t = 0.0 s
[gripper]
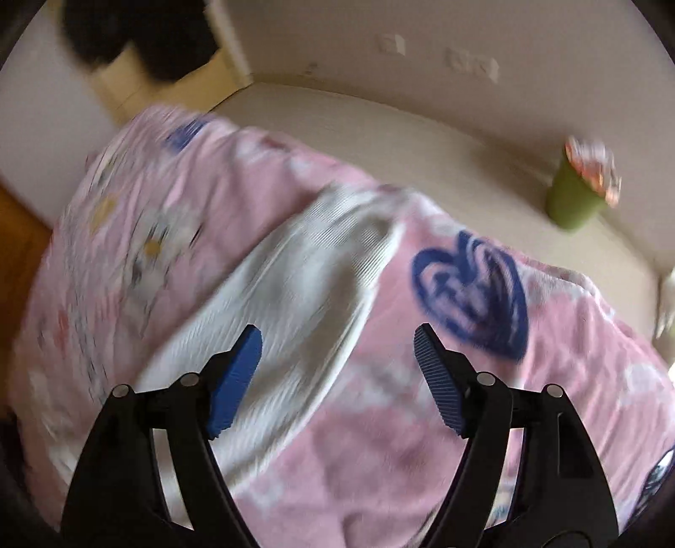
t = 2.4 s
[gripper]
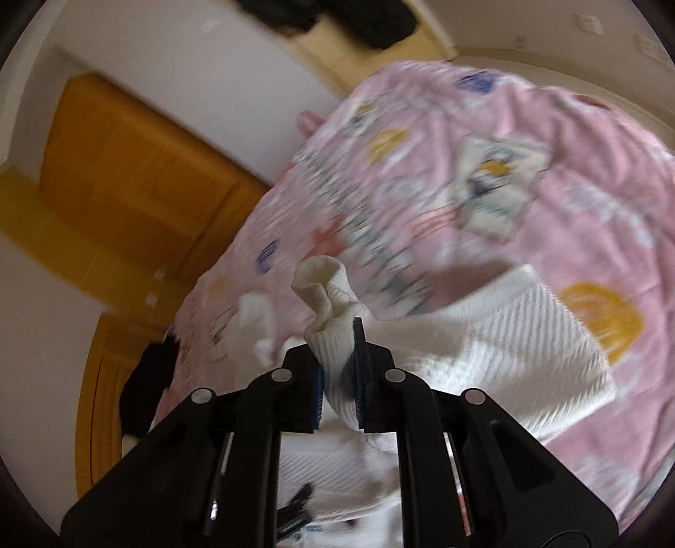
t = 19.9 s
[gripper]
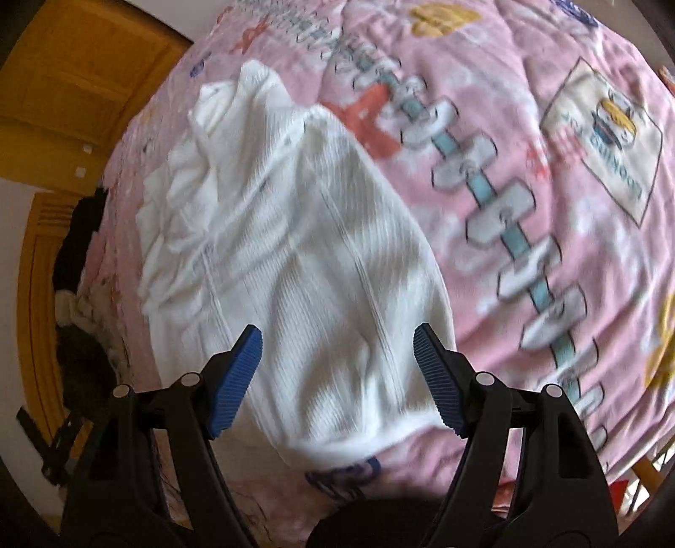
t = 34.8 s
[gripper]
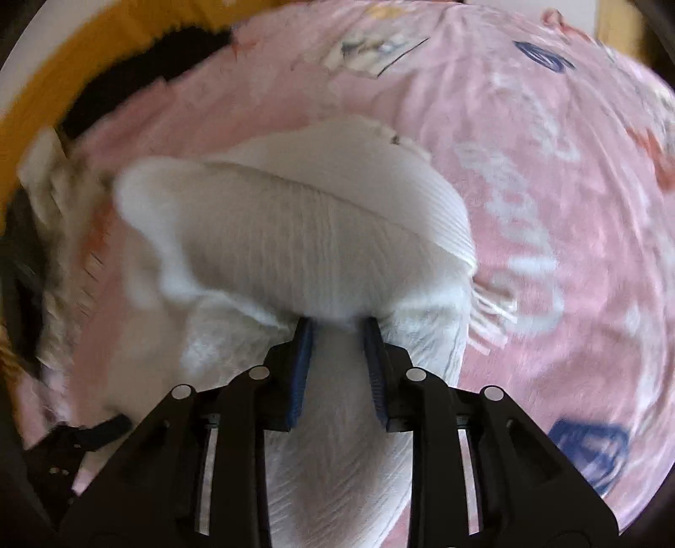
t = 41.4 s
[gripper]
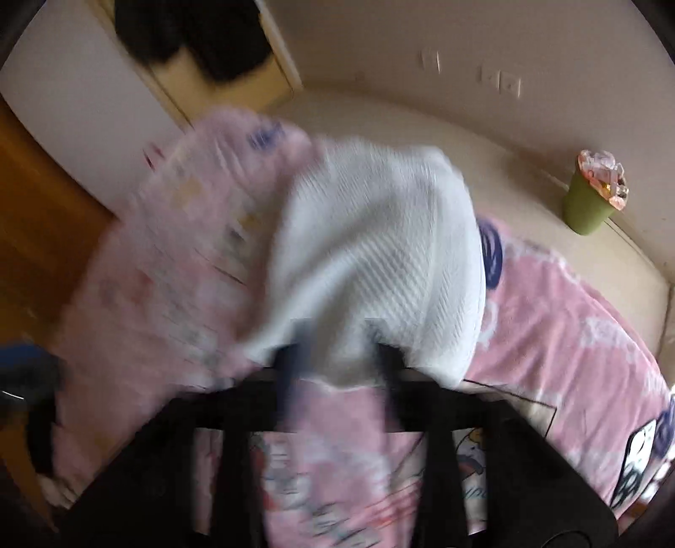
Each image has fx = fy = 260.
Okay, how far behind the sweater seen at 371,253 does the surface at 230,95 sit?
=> 1.217 m
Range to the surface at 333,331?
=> 0.284 m
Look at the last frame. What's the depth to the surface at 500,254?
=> 0.315 m
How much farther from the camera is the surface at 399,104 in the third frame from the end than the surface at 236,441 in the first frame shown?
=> 0.093 m
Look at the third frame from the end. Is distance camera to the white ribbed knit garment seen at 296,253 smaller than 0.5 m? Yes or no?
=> yes
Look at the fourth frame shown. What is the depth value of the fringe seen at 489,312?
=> 0.124 m
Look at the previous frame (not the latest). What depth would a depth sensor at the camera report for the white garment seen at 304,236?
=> 0.112 m
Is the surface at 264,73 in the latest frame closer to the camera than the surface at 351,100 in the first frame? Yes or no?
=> no
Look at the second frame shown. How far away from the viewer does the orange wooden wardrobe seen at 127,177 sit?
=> 1.254 m
